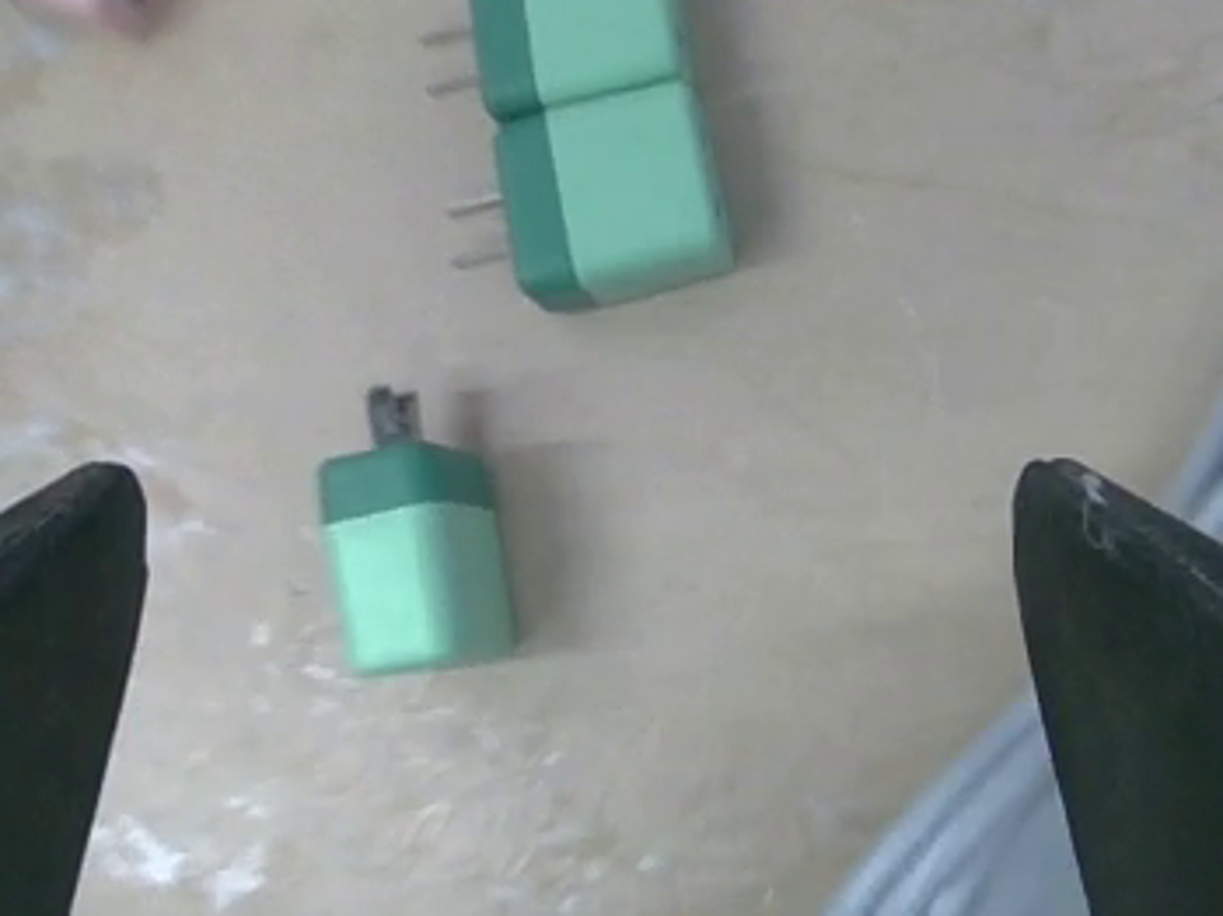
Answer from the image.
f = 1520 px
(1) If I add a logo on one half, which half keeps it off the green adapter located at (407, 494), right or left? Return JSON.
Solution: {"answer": "right"}
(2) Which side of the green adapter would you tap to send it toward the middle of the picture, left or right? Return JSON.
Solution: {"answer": "left"}
